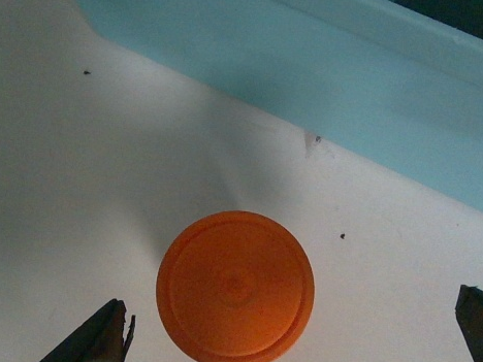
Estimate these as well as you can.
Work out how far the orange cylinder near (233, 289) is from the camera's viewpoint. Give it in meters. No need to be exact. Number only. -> 0.12
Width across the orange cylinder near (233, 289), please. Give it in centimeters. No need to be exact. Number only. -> 4
